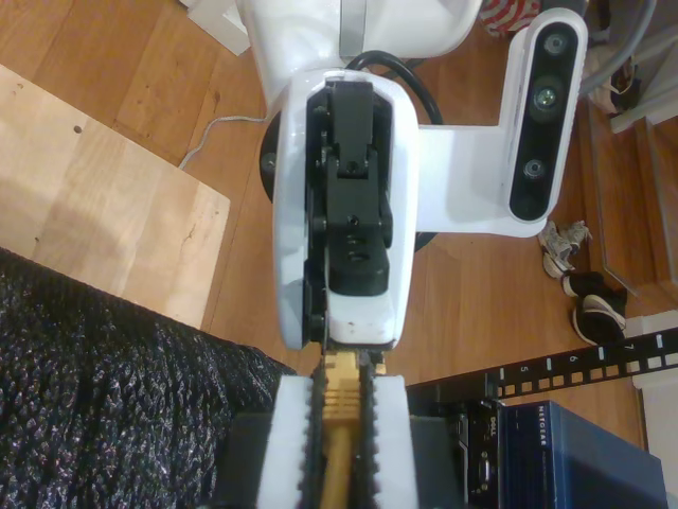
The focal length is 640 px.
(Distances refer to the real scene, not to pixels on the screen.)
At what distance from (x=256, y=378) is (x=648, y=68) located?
13.955 feet

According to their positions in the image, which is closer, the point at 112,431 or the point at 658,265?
the point at 112,431

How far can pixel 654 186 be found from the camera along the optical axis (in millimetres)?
3799

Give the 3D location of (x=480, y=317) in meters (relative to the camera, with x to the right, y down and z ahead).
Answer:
(0.514, 0.251, 2.487)

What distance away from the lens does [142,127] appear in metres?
1.702

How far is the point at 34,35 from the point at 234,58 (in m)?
0.619

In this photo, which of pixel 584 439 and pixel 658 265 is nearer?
pixel 584 439

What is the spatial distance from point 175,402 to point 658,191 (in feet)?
12.487

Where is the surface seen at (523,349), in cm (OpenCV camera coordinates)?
(72.6, 39.8, 265.7)

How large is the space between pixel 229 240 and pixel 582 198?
2.302 metres

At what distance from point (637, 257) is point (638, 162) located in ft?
2.510

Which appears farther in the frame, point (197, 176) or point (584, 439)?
point (197, 176)

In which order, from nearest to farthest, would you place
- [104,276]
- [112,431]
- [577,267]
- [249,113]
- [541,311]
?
[112,431] < [104,276] < [249,113] < [541,311] < [577,267]

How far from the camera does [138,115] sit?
1.705 metres

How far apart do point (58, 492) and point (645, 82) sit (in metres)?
4.425

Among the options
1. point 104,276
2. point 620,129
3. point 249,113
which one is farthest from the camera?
point 620,129

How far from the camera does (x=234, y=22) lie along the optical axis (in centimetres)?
194.9

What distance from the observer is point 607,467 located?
0.565 metres

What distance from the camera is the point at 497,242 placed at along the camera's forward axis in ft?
9.060

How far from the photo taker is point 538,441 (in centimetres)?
52.3

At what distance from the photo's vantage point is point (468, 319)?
242.9 cm

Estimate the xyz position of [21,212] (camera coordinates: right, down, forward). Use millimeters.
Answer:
(-292, -36, 583)

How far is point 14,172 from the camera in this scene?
1.936ft
